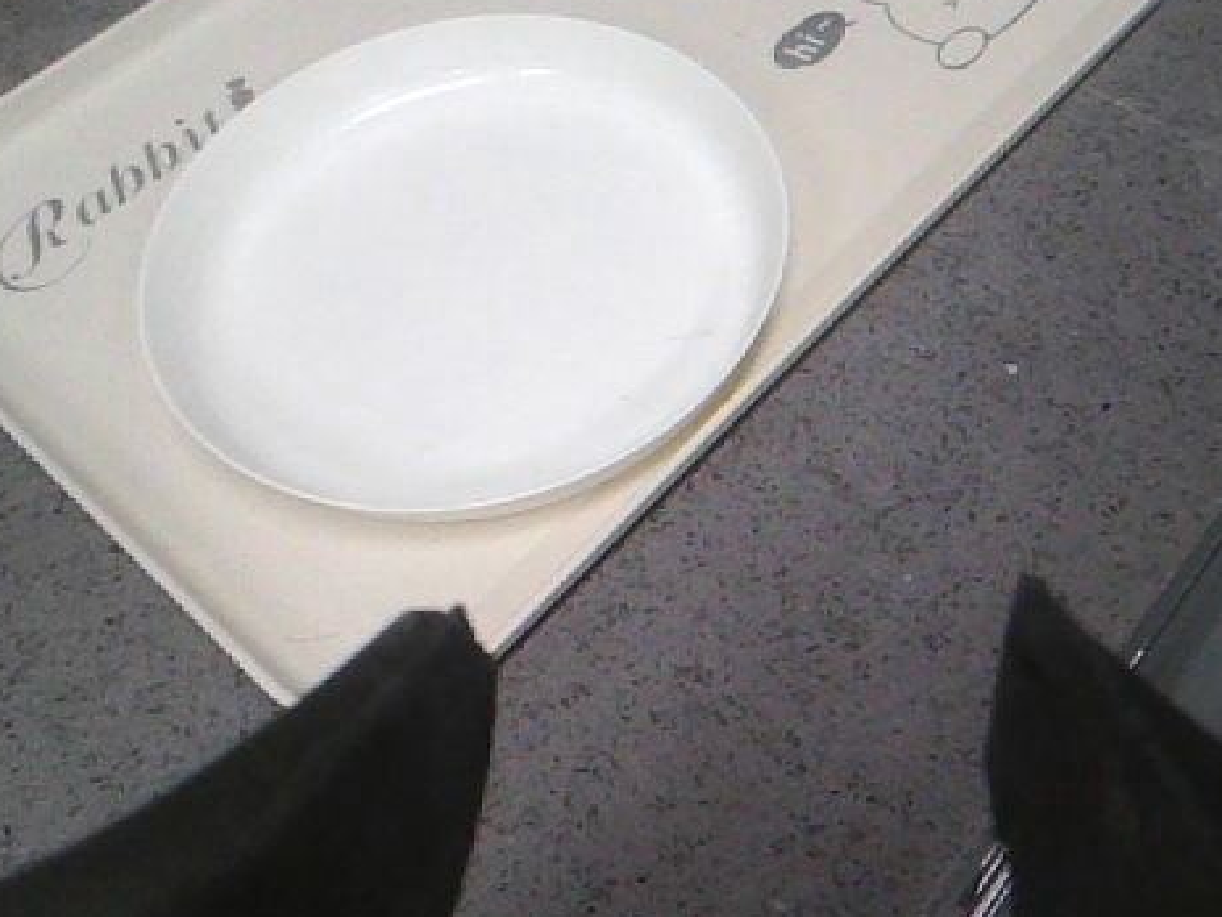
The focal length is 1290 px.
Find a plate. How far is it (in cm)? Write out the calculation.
Pixel: (456, 275)
Opposite edges: (140, 303), (789, 231)
Size in pixels = √((789 - 140)² + (303 - 231)²) = 653 px
Real size ≈ 18.3 cm
Distance from the camera = focal length × real size / size in pixels = 1290 × 18.3 / 653 = 36.2 cm
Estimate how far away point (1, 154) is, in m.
0.425
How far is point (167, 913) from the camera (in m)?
0.069
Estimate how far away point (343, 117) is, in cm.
41.6
